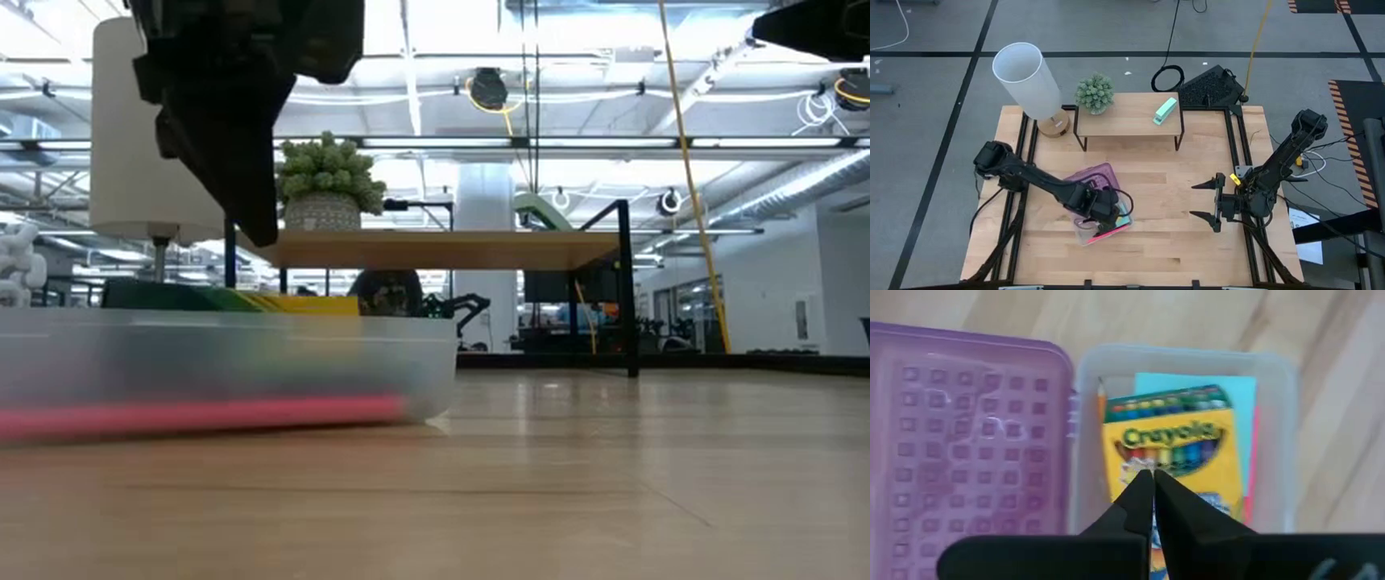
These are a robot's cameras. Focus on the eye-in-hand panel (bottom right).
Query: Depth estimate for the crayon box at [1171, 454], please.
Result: 14 centimeters
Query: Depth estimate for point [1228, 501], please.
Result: 14 centimeters
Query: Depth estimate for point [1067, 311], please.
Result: 19 centimeters
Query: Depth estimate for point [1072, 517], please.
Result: 19 centimeters
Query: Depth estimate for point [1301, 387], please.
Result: 19 centimeters
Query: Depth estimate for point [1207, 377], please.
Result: 16 centimeters
